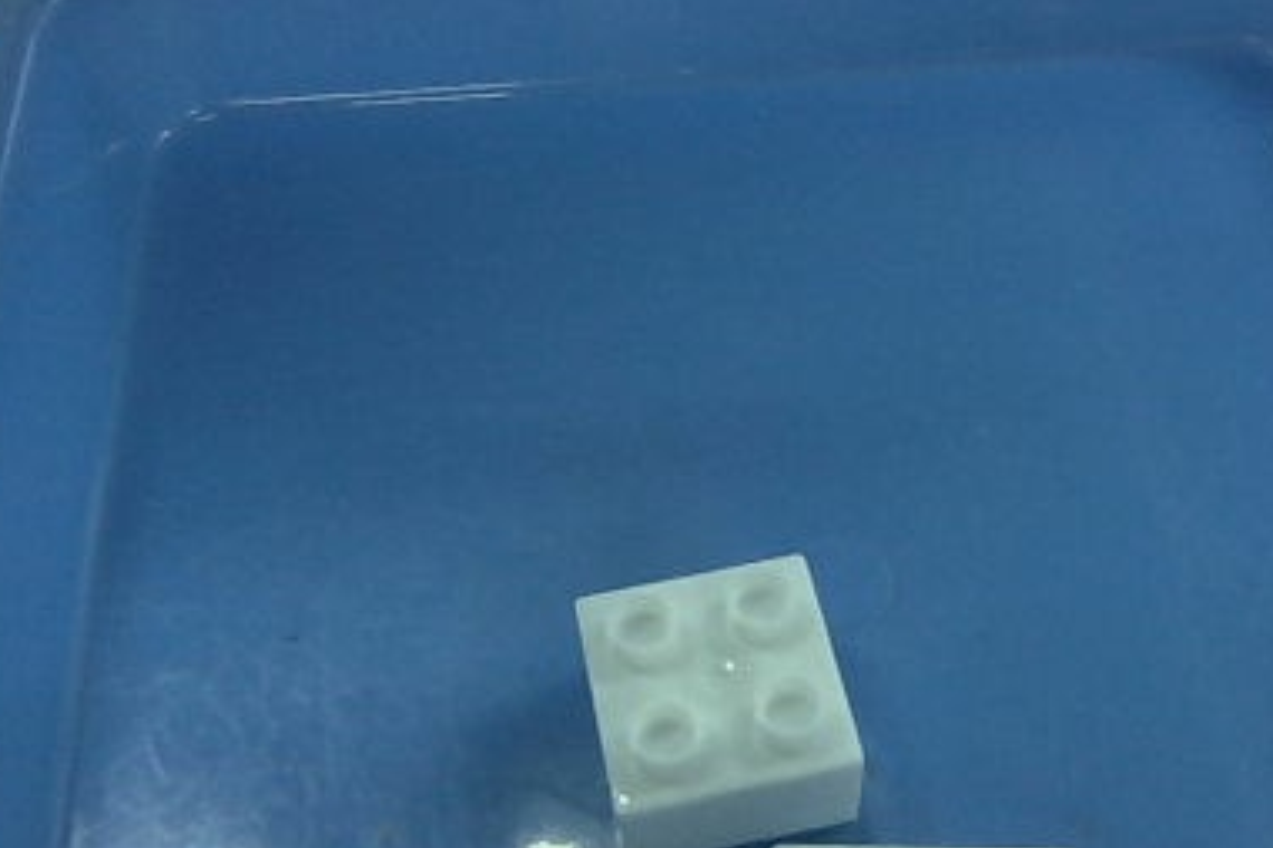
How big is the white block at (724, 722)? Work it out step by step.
Actual size ~ 3.5 cm
Opposite edges: (692, 576), (750, 838)
Apparent size = sqrt((750 - 692)**2 + (838 - 576)**2) = 268 px
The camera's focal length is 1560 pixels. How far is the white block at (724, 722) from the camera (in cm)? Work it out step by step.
Distance = focal length * actual size / apparent size = 1560 * 3.5 / 268 = 20.4 cm
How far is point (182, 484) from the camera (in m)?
0.24
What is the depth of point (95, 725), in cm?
21.7
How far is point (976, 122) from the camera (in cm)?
29.5
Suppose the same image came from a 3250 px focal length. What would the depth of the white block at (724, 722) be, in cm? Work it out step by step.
Distance = focal length * actual size / apparent size = 3250 * 3.5 / 268 = 42.4 cm
